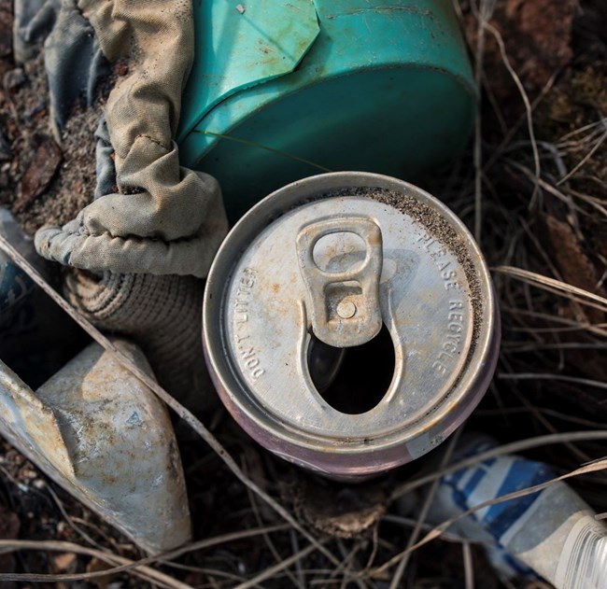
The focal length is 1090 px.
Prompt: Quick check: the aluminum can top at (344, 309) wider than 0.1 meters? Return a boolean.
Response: false

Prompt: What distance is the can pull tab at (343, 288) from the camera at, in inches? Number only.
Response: 8.2

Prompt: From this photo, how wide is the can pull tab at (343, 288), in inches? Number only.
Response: 0.5

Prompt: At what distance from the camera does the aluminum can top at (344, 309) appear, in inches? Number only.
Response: 8.1

